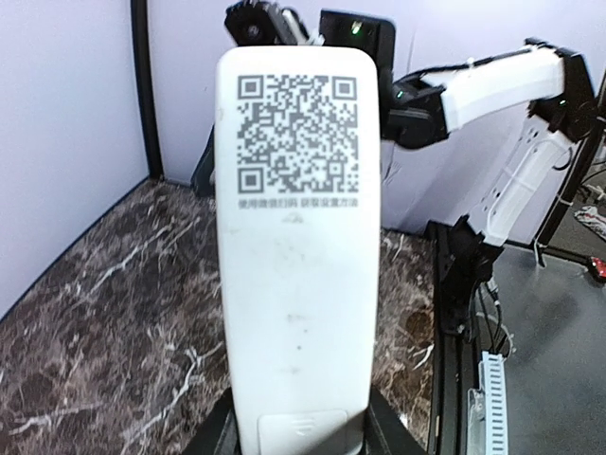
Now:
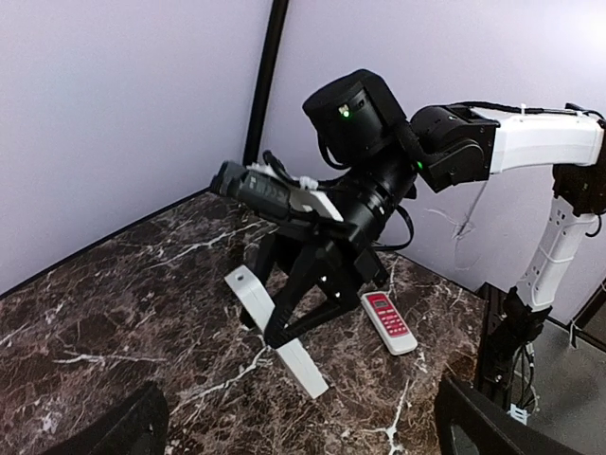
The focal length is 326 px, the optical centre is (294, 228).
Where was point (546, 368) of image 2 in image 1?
[516, 299]
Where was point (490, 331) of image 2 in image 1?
[442, 276]
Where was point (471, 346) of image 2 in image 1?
[423, 299]
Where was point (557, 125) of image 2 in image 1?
moved
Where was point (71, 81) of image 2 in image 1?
out of view
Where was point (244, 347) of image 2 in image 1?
[174, 368]
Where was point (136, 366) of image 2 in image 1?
[78, 417]
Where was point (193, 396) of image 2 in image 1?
[136, 434]
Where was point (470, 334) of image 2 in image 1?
[420, 285]
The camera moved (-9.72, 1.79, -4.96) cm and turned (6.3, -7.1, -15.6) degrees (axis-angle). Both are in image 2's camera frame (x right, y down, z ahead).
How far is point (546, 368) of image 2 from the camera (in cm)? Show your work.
Same point in image 1: (516, 299)
Lens distortion: too large to triangulate
Estimated depth ~ 49.6 cm
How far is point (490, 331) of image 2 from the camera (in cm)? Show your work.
Same point in image 1: (442, 276)
Lens distortion: too large to triangulate
Estimated depth ~ 56.1 cm
